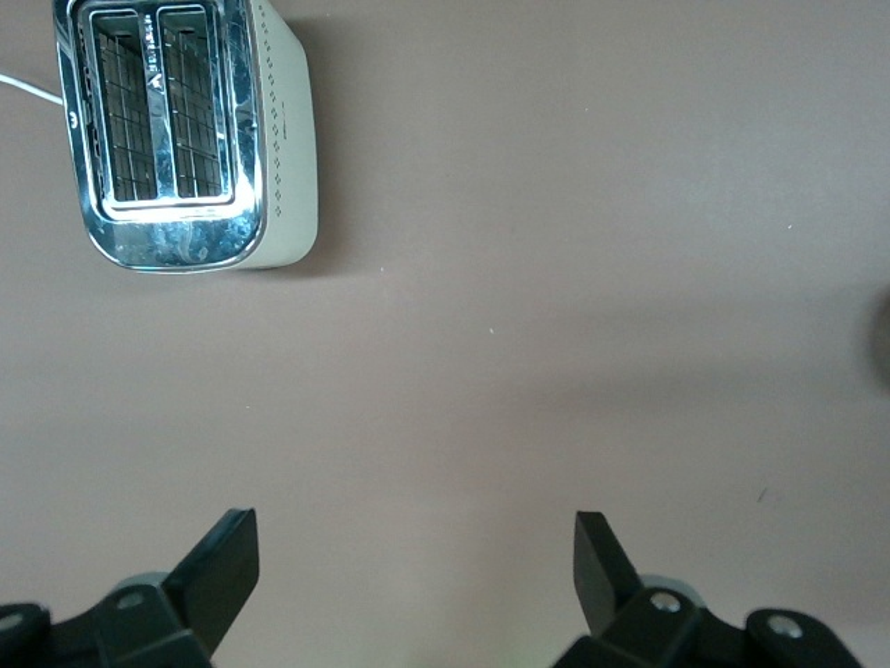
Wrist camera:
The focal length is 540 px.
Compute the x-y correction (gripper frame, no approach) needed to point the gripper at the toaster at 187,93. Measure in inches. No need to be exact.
Left by 8 in, up by 9 in.
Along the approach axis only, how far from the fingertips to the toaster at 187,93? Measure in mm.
295 mm.
